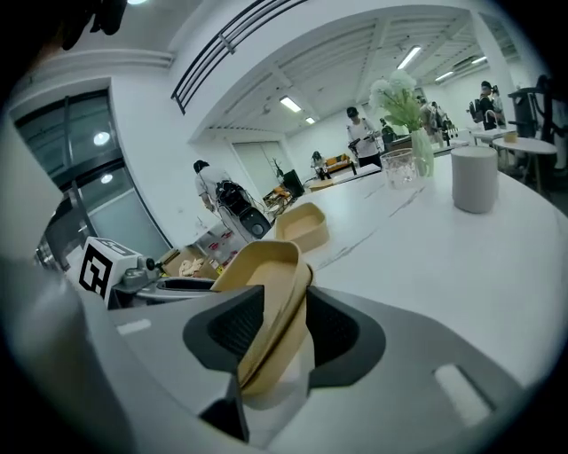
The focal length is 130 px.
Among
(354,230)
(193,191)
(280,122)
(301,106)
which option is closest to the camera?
(354,230)

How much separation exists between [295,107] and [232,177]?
2396 mm

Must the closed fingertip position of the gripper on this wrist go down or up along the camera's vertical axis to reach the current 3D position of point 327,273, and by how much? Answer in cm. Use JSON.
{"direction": "down", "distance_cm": 2.7}

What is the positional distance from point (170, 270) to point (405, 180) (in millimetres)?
2101

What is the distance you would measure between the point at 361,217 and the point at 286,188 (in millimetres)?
4992

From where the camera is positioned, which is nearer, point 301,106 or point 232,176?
point 232,176

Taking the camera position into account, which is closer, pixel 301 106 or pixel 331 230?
pixel 331 230

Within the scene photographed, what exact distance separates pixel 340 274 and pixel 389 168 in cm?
30.1

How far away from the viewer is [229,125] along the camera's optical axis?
2.92m

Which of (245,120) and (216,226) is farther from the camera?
(245,120)

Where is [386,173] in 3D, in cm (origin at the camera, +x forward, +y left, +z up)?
(29.6, -27.1, 12.5)

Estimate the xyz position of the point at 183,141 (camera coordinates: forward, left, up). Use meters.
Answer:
(2.041, 1.985, 1.553)

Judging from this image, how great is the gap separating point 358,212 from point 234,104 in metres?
3.22

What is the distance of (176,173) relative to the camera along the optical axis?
6.157 feet

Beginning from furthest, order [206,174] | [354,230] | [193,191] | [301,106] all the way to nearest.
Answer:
[301,106], [193,191], [206,174], [354,230]

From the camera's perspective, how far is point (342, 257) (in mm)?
203

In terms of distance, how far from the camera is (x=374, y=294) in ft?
0.41

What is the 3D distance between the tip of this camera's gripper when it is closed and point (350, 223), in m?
0.23

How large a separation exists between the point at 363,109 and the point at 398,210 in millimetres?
6441

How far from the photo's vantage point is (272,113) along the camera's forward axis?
11.080 feet

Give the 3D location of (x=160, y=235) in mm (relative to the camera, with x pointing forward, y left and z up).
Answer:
(1740, 2045, -249)

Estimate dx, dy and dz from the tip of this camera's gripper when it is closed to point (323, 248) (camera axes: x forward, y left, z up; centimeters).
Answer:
(13.8, -8.1, -0.1)

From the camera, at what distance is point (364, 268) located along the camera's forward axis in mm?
164

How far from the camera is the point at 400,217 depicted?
202mm

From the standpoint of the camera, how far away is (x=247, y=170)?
368.5cm

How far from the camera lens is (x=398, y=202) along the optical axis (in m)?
0.24

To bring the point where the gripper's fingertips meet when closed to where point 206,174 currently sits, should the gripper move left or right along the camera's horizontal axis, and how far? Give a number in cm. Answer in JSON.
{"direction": "left", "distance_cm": 94.9}
